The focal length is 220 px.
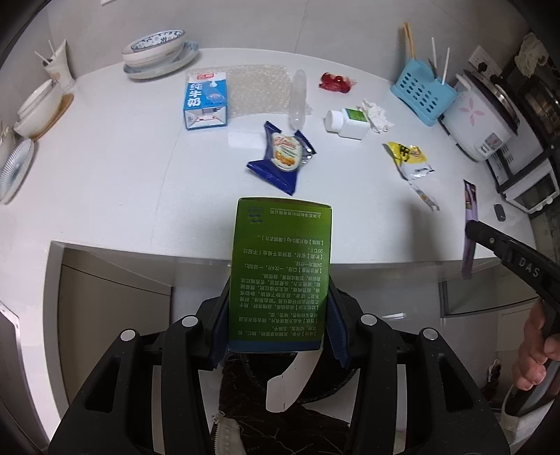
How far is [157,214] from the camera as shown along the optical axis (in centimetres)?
23.9

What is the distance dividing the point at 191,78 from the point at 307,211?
33.9 centimetres

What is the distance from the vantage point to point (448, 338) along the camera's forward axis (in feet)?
3.510

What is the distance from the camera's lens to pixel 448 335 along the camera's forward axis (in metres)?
1.076

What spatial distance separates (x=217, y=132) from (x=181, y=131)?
6.0 cm

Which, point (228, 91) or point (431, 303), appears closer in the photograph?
point (228, 91)

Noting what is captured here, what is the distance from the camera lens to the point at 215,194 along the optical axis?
26.0 centimetres

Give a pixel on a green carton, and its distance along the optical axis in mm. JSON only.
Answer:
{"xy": [280, 273], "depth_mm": 97}

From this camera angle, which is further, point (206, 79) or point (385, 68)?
point (385, 68)

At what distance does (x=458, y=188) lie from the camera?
14.26 inches

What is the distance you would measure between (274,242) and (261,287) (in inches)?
0.85

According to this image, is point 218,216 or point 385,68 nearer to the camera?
point 218,216

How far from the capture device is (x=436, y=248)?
28.9 centimetres

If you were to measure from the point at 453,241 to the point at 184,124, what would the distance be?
517 mm

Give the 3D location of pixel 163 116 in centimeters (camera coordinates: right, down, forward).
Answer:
(-19.9, -19.8, 29.7)

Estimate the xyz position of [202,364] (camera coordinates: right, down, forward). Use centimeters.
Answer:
(-2.7, 4.8, 6.2)

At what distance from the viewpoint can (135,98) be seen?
0.308 m

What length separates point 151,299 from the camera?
0.662m
